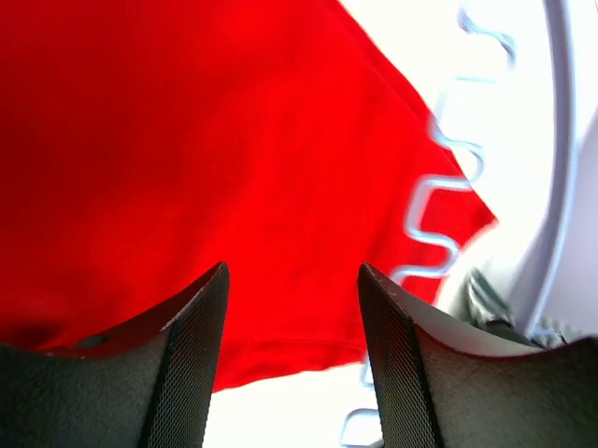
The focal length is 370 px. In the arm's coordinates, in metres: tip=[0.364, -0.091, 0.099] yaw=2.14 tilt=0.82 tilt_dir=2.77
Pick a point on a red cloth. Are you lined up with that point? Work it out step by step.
Red cloth: pixel (181, 135)
Going straight down, the gripper lands at: (214, 222)
Offset right in the image ≈ -0.012 m
Offset up in the image ≈ 0.047 m
Image right, in the arm's axes = (cos(yaw), sin(yaw)) = (cos(2.14), sin(2.14)) = (-0.539, 0.842)
Image up, in the arm's axes = (-sin(yaw), cos(yaw)) = (-0.842, -0.539)
Move = offset right × image right + offset up × image up = -0.012 × (-0.539, 0.842) + 0.047 × (-0.842, -0.539) = (-0.033, -0.035) m
Target = tip + move = (0.364, -0.091) + (-0.033, -0.035) = (0.331, -0.126) m
Length of the move = √((-0.033)² + (-0.035)²) = 0.048 m
Lined up (within 0.02 m)? 0.048 ≥ 0.02, so no
